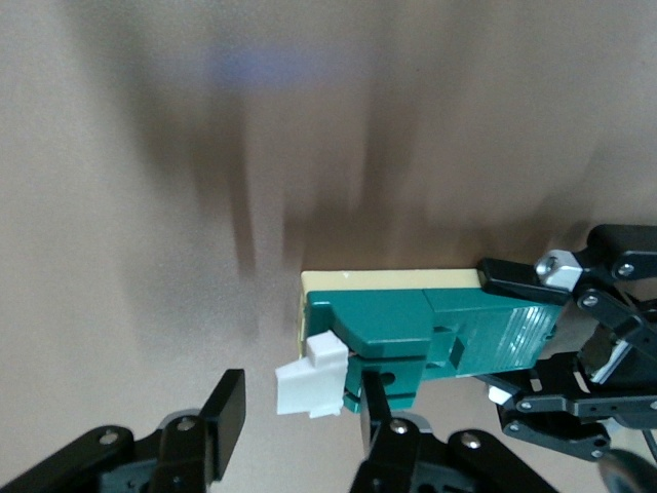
The depth of the spot at pixel (258, 83) is 14.0 centimetres.
The camera depth at the spot at pixel (203, 209) is 15.9 centimetres.
In camera coordinates, the spot at pixel (542, 324) has a depth of 18.4 centimetres.
Going straight from the spot at pixel (542, 324) to the spot at pixel (89, 469) covers 18.2 centimetres.
The estimated depth of the spot at pixel (271, 240) from the camera is 17.1 centimetres.
Of the two, the spot at pixel (619, 283) and the spot at pixel (470, 468), the farther is the spot at pixel (619, 283).
